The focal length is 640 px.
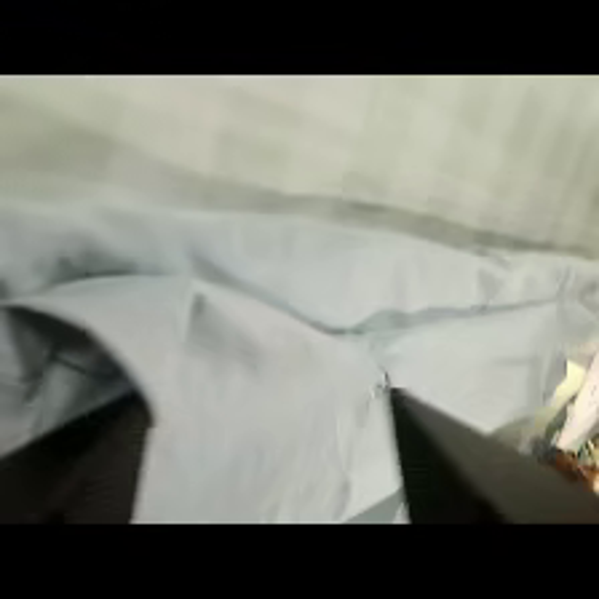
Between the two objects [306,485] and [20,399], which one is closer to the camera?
[20,399]

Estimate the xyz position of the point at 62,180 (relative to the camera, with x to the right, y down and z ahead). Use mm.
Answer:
(-62, -37, 183)

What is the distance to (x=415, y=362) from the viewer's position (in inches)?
16.18

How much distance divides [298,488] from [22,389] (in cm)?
19.5

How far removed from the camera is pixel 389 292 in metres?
0.349

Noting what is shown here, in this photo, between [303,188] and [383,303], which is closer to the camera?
[303,188]

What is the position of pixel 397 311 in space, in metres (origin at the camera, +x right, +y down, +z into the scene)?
(0.067, 0.001, 0.366)

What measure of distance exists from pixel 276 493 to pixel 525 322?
0.315m

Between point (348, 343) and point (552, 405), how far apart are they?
1.630 feet

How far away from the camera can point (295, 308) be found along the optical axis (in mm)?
290

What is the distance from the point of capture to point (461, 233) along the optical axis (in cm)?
40.0

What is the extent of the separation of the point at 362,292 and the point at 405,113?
89 millimetres

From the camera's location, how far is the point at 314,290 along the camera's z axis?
295 mm

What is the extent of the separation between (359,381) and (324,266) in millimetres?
90

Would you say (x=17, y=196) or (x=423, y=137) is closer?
(x=17, y=196)

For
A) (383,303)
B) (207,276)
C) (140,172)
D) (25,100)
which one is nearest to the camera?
(25,100)

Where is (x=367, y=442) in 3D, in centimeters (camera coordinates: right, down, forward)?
(5.5, 8.2, 39.6)

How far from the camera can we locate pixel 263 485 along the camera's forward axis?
32.3 cm

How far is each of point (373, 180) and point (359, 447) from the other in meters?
0.170

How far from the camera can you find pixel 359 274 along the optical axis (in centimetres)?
32.0

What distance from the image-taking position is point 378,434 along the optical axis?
15.89 inches

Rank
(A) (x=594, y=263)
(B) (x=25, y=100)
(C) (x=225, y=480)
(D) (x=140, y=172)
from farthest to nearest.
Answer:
(A) (x=594, y=263) → (C) (x=225, y=480) → (D) (x=140, y=172) → (B) (x=25, y=100)

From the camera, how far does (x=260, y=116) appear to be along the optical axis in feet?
0.763
